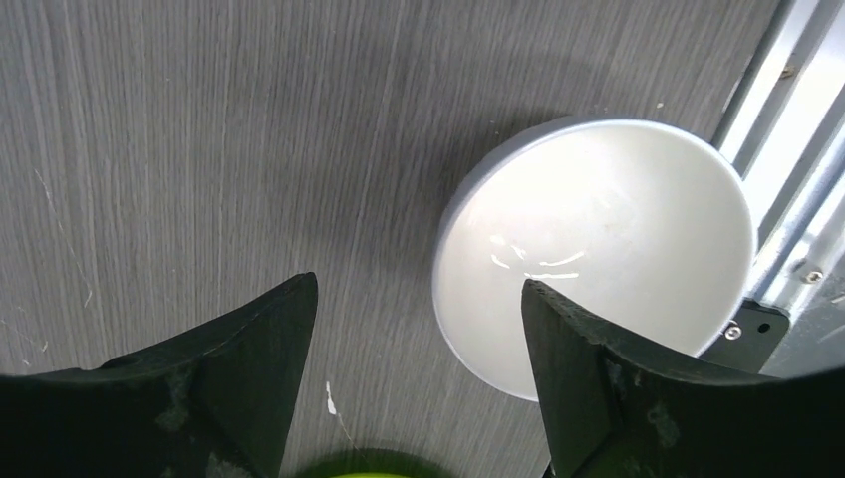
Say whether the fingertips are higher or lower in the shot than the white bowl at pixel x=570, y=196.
Lower
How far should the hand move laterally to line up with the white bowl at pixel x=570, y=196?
Right: 7.0 centimeters
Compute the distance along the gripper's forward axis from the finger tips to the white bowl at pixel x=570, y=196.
6.0 centimeters
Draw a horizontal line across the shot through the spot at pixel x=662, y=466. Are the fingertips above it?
Yes
